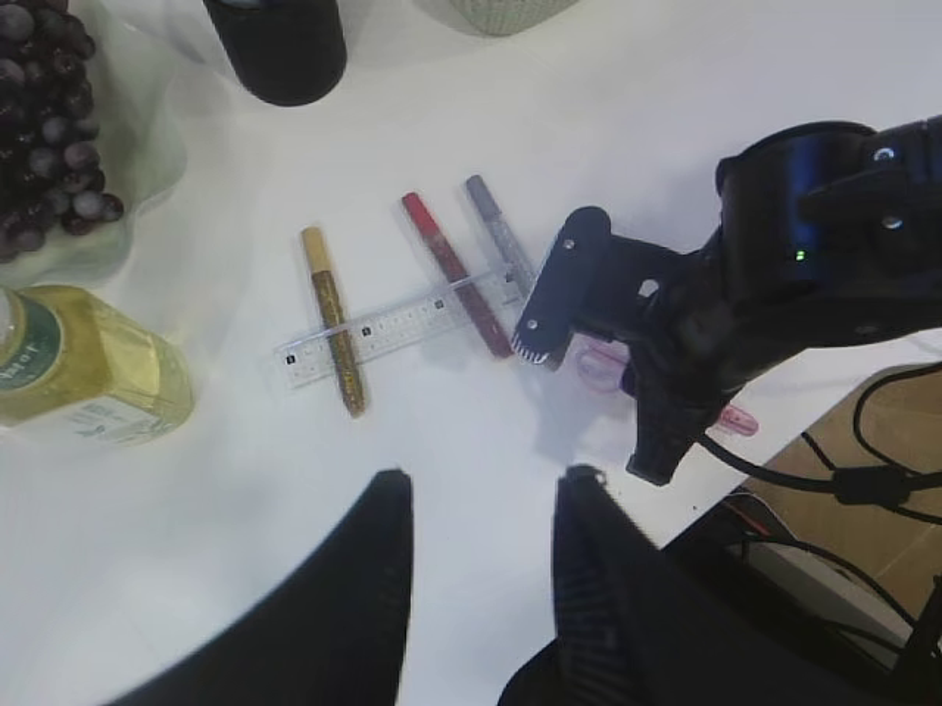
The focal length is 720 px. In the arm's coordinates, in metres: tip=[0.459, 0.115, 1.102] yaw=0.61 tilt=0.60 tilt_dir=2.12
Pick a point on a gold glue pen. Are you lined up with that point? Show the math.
Gold glue pen: pixel (334, 319)
Spot straight below the gripper: (452, 501)
Error right in the image ≈ -0.078 m
Error up in the image ≈ 0.113 m
Image right, in the arm's axes = (cos(yaw), sin(yaw)) = (cos(0.61), sin(0.61)) = (0.820, 0.573)
Image up, in the arm's axes = (-sin(yaw), cos(yaw)) = (-0.573, 0.820)
Move = error right · image right + error up · image up = -0.078 · (0.820, 0.573) + 0.113 · (-0.573, 0.820) = (-0.129, 0.048) m
New position = tip + move = (0.459, 0.115) + (-0.129, 0.048) = (0.330, 0.163) m
Distance to move = √((-0.129)² + 0.048²) = 0.138 m
Lined up (within 0.02 m)? 0.138 ≥ 0.02, so no
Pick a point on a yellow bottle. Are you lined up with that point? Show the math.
Yellow bottle: pixel (90, 383)
Spot straight below the gripper: (452, 501)
Error right in the image ≈ -0.168 m
Error up in the image ≈ 0.051 m
Image right, in the arm's axes = (cos(yaw), sin(yaw)) = (cos(0.61), sin(0.61)) = (0.820, 0.573)
Image up, in the arm's axes = (-sin(yaw), cos(yaw)) = (-0.573, 0.820)
Move = error right · image right + error up · image up = -0.168 · (0.820, 0.573) + 0.051 · (-0.573, 0.820) = (-0.167, -0.054) m
New position = tip + move = (0.459, 0.115) + (-0.167, -0.054) = (0.292, 0.061) m
Distance to move = √((-0.167)² + (-0.054)²) = 0.176 m
Lined up (within 0.02 m)? 0.176 ≥ 0.02, so no
